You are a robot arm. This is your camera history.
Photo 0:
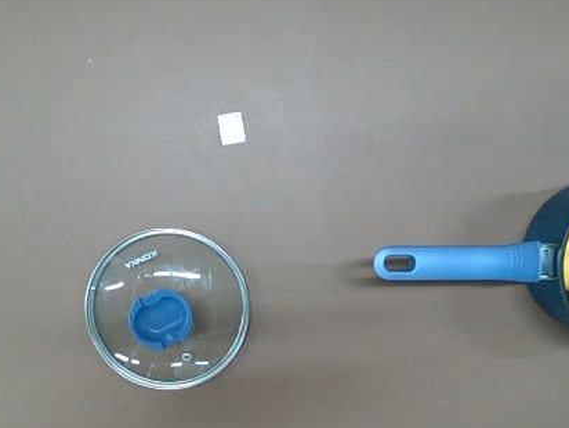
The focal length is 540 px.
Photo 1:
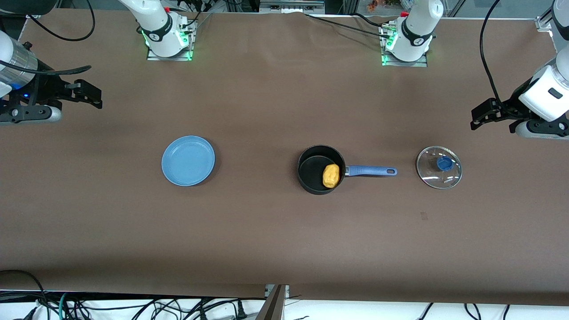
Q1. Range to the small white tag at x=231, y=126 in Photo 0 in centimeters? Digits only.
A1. 55

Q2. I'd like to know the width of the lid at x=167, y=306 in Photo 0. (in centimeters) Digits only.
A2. 17

